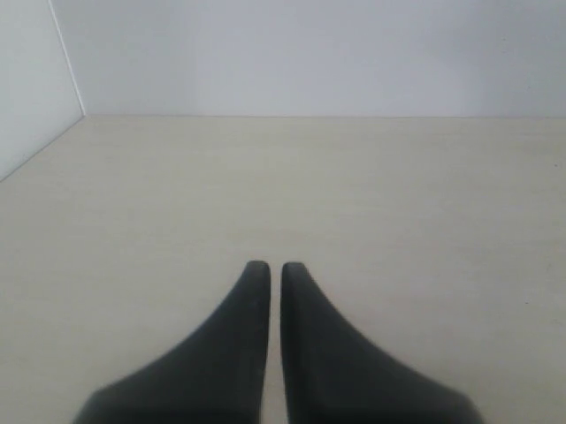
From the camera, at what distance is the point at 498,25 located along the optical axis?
587 mm

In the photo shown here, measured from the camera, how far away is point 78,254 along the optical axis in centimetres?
43.5

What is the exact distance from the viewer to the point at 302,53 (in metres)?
0.644

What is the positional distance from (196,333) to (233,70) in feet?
2.090

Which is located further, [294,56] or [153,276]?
[294,56]

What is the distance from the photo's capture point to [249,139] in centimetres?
64.7

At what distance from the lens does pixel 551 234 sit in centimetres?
41.8

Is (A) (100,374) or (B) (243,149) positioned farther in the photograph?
(B) (243,149)

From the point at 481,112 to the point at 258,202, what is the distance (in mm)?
390

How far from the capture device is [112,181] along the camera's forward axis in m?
0.558

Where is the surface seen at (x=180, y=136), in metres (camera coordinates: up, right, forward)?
(0.086, -0.154, 0.668)

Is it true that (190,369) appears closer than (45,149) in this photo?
Yes

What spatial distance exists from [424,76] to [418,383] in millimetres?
641

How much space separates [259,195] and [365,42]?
286 mm

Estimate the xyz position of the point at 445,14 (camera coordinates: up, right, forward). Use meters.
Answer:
(0.238, 0.219, 0.588)

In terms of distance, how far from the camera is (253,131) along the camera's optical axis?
671 millimetres

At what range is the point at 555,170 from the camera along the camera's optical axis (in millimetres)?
516
